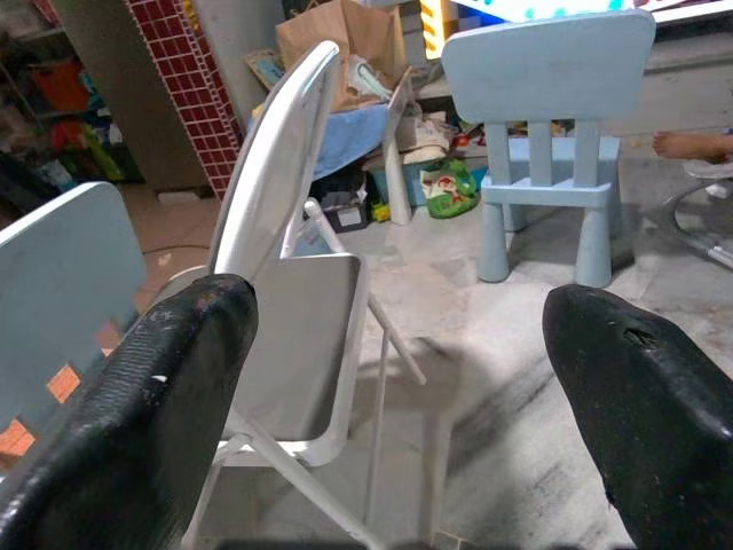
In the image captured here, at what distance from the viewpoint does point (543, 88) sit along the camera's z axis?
2.816 feet

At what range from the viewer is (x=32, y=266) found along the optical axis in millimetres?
555

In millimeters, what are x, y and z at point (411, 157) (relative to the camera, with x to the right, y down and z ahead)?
(129, -358, 1439)

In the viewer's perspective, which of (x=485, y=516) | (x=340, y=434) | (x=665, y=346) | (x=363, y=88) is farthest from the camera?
(x=363, y=88)

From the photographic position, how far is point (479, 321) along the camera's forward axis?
1108mm

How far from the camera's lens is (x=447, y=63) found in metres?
0.897

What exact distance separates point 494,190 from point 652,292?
1.401 feet

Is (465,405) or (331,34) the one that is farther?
(331,34)

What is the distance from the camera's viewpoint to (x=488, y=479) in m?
0.811

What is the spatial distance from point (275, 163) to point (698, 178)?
106.4cm

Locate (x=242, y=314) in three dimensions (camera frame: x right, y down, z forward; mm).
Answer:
(-24, 8, 90)

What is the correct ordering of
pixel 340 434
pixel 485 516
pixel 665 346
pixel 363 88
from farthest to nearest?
pixel 363 88
pixel 485 516
pixel 340 434
pixel 665 346

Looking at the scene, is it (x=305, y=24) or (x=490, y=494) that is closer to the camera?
(x=490, y=494)

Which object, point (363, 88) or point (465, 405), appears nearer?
point (465, 405)

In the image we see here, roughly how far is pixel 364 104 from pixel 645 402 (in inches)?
52.70

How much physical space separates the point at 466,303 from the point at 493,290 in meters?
0.077

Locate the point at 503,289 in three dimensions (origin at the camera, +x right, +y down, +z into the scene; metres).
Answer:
(0.336, 0.038, 1.177)

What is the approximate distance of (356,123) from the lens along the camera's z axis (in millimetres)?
1318

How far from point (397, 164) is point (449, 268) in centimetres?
36.5

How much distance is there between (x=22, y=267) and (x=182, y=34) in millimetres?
994

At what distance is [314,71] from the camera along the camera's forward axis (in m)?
0.445

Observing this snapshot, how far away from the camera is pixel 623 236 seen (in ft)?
4.048

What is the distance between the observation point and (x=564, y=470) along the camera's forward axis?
2.610ft
